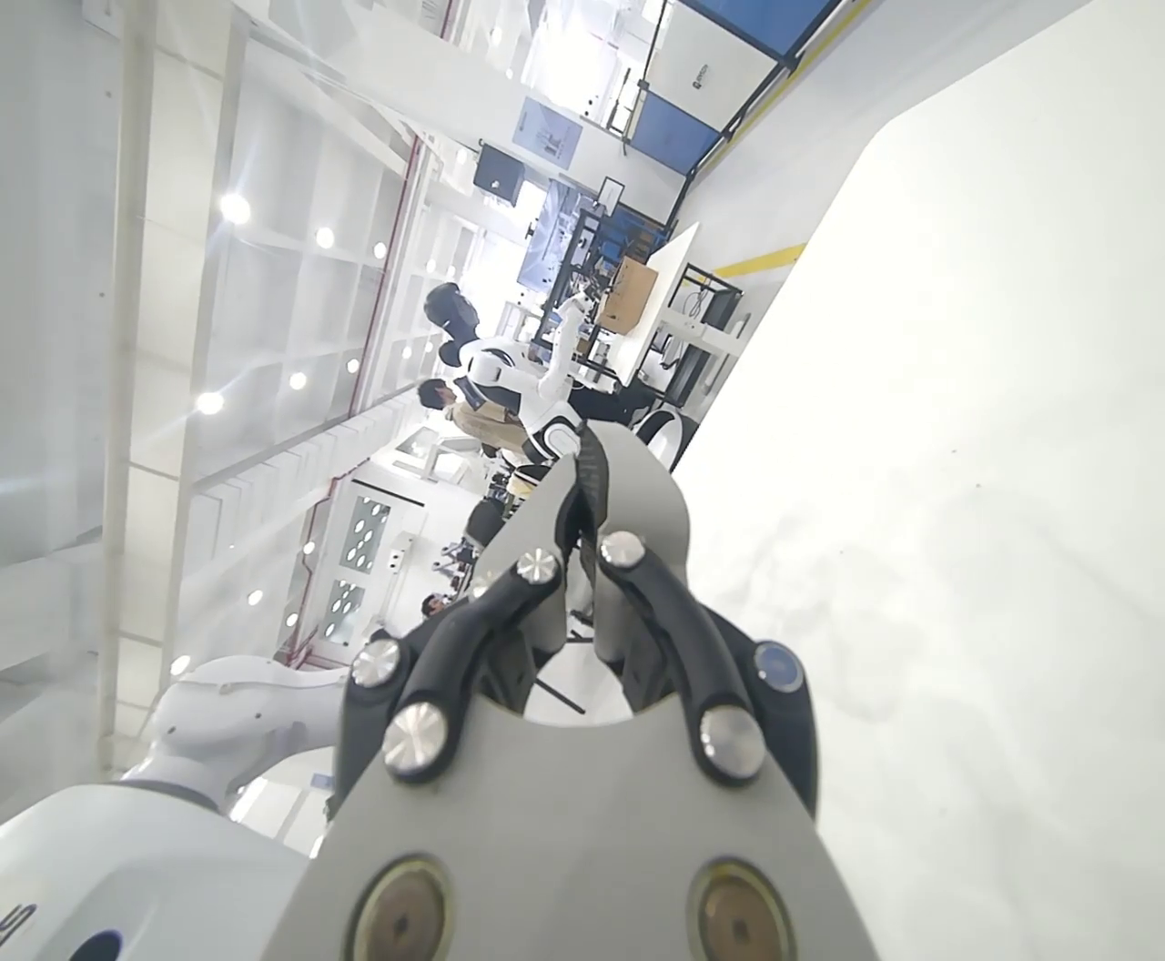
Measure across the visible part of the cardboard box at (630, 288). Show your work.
Real size ≈ 28.6 cm
Edge pixels: (613, 331), (641, 264)
Apparent size = √((641 - 613)² + (331 - 264)²) = 73 px
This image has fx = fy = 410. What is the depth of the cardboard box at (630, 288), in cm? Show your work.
Distance from the camera = focal length × real size / apparent size = 410 × 28.6 / 73 = 160.6 cm
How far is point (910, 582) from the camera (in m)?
0.244
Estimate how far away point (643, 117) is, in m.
4.167
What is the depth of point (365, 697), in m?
0.065
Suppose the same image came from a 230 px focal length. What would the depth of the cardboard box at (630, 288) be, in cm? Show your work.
Distance from the camera = focal length × real size / apparent size = 230 × 28.6 / 73 = 90.1 cm
